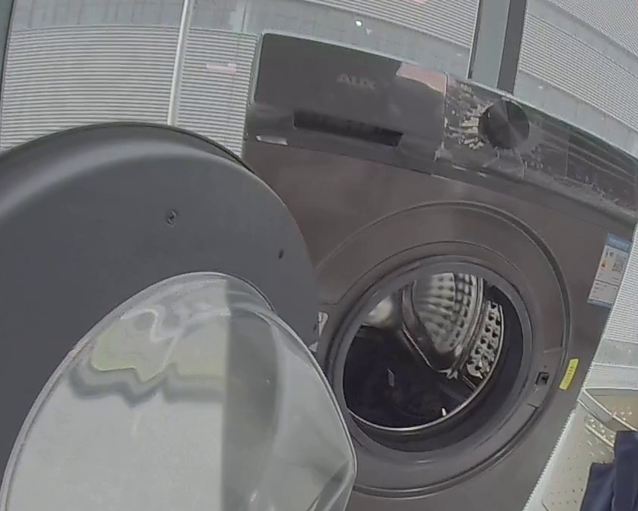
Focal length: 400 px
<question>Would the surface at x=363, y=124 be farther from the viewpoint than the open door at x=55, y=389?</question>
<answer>yes</answer>
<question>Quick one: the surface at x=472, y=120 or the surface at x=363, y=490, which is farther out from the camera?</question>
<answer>the surface at x=363, y=490</answer>
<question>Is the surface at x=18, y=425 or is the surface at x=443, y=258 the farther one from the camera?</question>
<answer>the surface at x=443, y=258</answer>
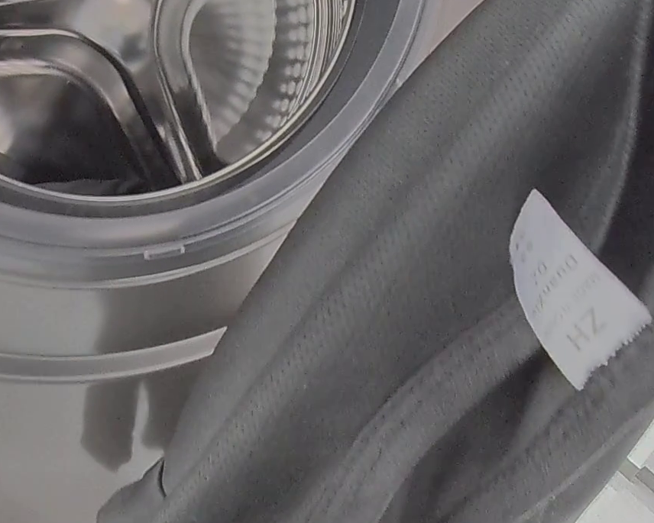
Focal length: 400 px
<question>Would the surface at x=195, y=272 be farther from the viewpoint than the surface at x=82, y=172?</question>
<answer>no</answer>
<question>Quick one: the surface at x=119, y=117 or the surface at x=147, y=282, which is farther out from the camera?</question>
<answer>the surface at x=119, y=117</answer>
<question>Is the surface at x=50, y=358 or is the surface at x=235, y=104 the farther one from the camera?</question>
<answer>the surface at x=235, y=104</answer>
